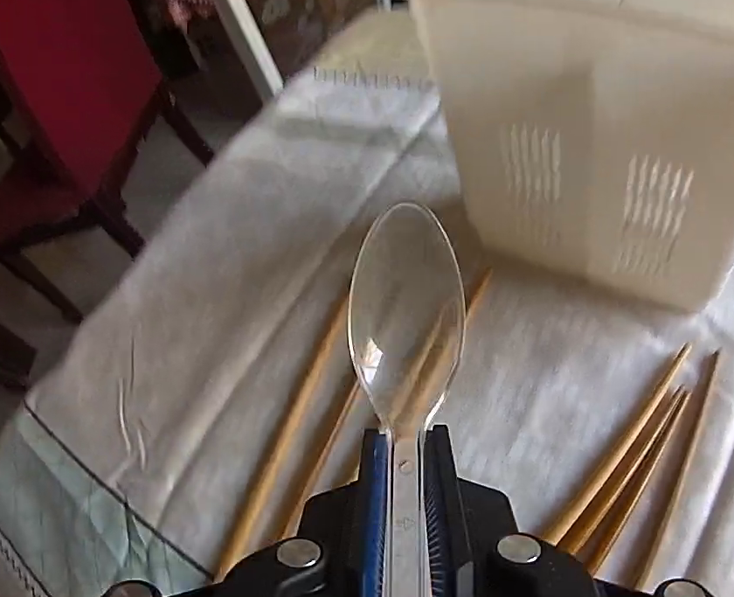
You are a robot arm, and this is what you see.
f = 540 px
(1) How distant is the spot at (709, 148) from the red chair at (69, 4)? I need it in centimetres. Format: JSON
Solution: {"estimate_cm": 105.1}
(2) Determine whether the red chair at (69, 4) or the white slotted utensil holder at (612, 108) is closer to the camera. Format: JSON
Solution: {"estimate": "white slotted utensil holder"}
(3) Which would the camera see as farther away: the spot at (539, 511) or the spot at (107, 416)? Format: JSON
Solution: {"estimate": "spot at (107, 416)"}
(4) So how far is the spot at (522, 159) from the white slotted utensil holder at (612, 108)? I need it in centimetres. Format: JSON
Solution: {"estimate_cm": 5.0}
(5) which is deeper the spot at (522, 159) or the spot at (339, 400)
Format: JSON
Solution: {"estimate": "spot at (339, 400)"}
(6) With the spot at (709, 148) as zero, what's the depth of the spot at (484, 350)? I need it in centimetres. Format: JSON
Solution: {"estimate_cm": 8.8}
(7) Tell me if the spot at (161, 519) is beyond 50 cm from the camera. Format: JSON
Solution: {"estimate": false}
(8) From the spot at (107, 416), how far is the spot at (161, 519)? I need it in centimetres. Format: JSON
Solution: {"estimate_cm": 8.2}
